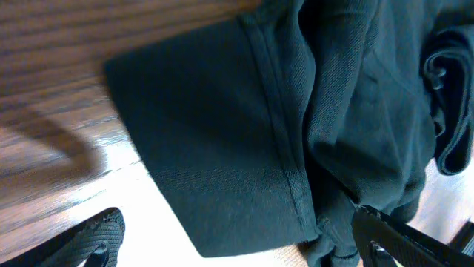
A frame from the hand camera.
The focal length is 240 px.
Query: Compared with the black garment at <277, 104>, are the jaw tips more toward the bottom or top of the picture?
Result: bottom
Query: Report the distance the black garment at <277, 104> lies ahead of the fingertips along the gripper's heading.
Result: approximately 34 millimetres
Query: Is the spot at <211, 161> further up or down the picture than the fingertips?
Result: up
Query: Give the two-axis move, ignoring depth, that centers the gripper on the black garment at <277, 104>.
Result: 18 millimetres right and 36 millimetres up
